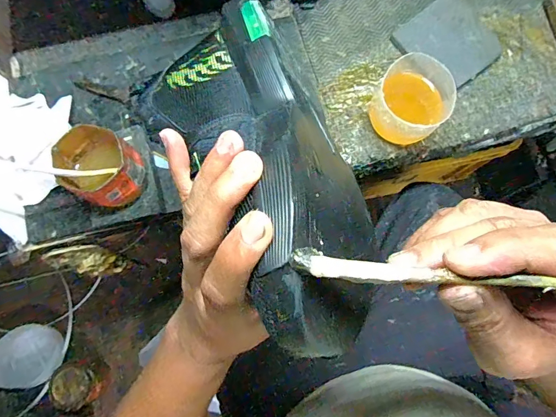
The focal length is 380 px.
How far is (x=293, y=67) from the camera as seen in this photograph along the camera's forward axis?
1.766 ft

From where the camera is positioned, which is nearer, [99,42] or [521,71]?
[521,71]

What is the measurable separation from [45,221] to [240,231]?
1.504ft

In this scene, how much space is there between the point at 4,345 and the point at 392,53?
45.25 inches

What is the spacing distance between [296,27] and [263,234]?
0.478m

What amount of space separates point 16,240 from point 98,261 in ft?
0.357

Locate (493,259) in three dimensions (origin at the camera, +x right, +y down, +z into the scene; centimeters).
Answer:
(8.1, 1.9, 13.8)

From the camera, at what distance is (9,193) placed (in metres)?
0.499

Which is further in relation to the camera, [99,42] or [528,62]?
[99,42]

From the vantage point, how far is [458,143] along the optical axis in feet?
1.673

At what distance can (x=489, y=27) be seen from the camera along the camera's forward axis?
0.525m

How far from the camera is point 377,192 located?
1.693 ft

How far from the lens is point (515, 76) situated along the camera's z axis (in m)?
0.516

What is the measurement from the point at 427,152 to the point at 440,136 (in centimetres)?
2.8

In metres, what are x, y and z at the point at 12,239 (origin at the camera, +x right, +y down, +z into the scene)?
(-0.334, 0.039, 0.505)

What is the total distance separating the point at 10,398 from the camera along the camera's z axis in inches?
39.26

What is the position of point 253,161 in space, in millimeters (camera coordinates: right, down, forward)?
(-11, -22, 181)

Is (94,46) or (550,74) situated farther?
(94,46)

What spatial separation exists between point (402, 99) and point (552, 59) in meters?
0.248

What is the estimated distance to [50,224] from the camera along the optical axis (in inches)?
20.60

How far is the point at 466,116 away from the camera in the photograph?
505 millimetres
